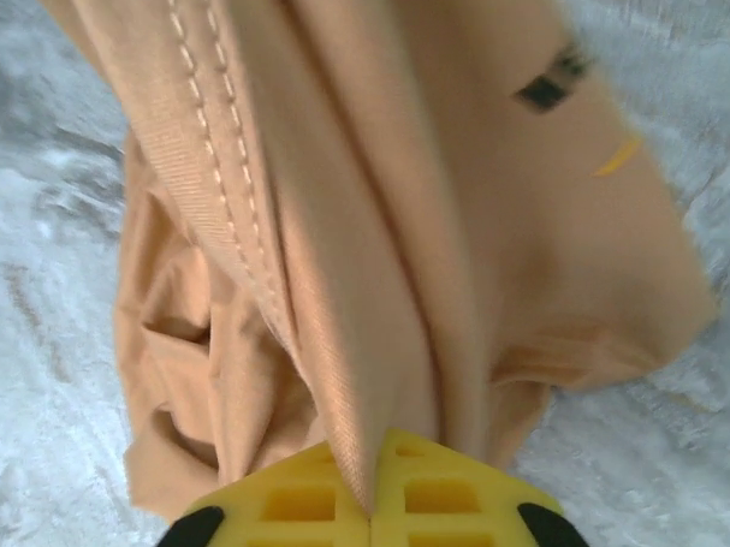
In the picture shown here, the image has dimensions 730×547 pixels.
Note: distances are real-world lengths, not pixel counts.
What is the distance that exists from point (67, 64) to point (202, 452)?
372 millimetres

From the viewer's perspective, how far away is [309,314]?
0.07 metres

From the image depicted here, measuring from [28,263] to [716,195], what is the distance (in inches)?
16.85

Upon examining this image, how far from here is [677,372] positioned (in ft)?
0.65

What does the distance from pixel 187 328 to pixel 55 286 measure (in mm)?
144

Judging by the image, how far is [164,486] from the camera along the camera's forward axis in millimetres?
229

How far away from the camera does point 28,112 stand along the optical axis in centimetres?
40.2

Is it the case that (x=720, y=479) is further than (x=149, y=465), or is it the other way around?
(x=149, y=465)

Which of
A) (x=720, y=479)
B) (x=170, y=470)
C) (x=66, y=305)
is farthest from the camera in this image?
(x=66, y=305)

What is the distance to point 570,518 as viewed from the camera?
19.2 cm

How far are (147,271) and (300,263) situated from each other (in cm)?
22.8

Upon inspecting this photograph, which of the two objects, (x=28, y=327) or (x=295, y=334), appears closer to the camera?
(x=295, y=334)

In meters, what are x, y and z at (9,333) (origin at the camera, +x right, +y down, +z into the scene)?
(-0.247, 0.042, 0.322)

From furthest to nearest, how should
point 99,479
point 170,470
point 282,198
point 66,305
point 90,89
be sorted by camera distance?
point 90,89, point 66,305, point 99,479, point 170,470, point 282,198

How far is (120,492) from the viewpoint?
25.6 cm

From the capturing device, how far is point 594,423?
200 millimetres

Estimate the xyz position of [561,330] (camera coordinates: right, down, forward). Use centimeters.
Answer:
(8.2, 2.4, 19.5)

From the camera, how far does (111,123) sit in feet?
1.19

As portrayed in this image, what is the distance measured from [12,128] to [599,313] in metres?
0.47

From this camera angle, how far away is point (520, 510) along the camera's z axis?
0.202ft

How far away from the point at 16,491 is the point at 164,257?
16.9 cm

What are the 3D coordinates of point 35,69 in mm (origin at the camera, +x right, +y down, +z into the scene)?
(-299, -185, 421)

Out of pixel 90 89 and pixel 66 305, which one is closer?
pixel 66 305
